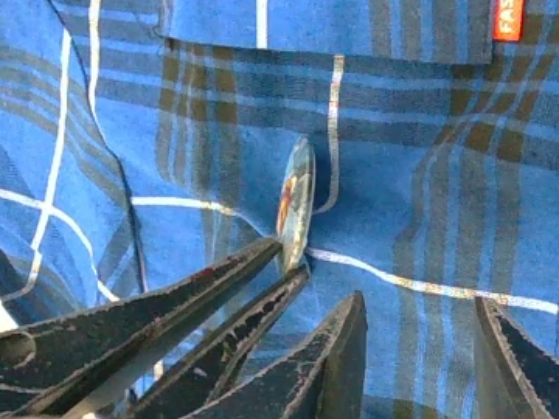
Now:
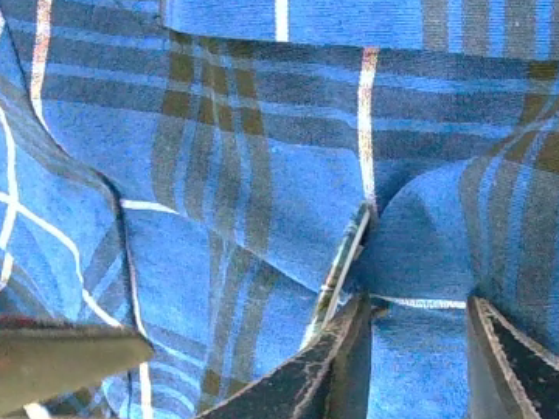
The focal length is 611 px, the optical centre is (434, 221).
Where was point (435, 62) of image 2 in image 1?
[382, 65]
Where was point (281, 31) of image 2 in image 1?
[261, 40]
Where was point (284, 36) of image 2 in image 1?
[264, 44]
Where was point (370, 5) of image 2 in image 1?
[331, 21]
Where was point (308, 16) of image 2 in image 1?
[283, 28]
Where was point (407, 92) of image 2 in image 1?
[361, 88]
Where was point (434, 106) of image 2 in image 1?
[383, 99]
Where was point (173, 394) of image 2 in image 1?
hidden
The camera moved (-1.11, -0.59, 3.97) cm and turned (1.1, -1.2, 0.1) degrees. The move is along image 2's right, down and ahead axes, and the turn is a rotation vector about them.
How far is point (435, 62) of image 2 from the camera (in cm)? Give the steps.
In image 1: (382, 65)
Lens distortion: small
With the camera's turn undone = (382, 65) rotated by (-1.1, 1.2, -0.1) degrees = (395, 78)
Shift in x = 395 - 435 = -40 px
Pixels from centre = 395 - 434 = -39 px
Depth = (focal length * move right - pixels from centre * move ahead) / shift = (611 * (-1.11) - (-39) * 3.97) / (-40) = (-678.21 - (-154.83)) / (-40) = -523.38 / (-40) = 13.1 cm
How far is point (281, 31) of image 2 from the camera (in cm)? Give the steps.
In image 1: (261, 40)
Lens distortion: small
With the camera's turn undone = (261, 40) rotated by (-1.1, 1.2, -0.1) degrees = (275, 54)
Shift in y = 54 - 31 = 23 px
Pixels from centre = 54 - 221 = -167 px
Depth = (focal length * move down - pixels from centre * move ahead) / shift = (611 * (-0.59) - (-167) * 3.97) / 23 = (-360.49 - (-662.99)) / 23 = 302.5 / 23 = 13.2 cm
